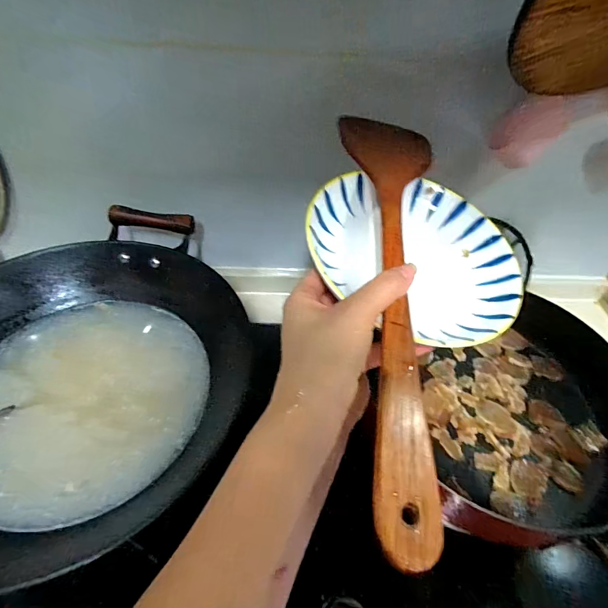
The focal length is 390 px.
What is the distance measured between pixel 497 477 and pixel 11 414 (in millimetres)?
493

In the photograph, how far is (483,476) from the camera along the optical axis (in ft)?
1.286

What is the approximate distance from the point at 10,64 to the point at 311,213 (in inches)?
19.14

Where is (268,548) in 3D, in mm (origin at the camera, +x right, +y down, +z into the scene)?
(-19, 133, 213)

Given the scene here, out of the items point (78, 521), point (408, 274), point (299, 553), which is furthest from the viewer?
point (78, 521)

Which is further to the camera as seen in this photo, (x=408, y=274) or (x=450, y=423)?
(x=450, y=423)

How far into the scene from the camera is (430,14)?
2.296 ft

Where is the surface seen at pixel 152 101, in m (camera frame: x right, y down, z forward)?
(-0.259, -0.347, 0.670)

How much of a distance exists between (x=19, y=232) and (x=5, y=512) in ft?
1.407

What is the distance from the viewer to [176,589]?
8.29 inches

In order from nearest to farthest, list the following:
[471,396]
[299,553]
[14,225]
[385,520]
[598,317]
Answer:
[385,520], [299,553], [471,396], [14,225], [598,317]

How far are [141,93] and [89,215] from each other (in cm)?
22.2

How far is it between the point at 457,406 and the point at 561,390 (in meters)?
0.140

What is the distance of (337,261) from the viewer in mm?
316

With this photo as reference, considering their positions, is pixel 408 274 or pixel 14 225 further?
pixel 14 225

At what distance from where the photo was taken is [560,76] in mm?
354

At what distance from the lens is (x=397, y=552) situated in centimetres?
17.7

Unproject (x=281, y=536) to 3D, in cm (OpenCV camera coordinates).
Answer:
(-1.2, 12.8, 21.5)

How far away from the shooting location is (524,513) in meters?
0.373

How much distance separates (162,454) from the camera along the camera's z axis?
0.376 metres

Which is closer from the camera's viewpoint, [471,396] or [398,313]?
[398,313]

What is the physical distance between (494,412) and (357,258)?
0.847 feet

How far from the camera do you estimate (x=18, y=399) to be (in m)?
0.408
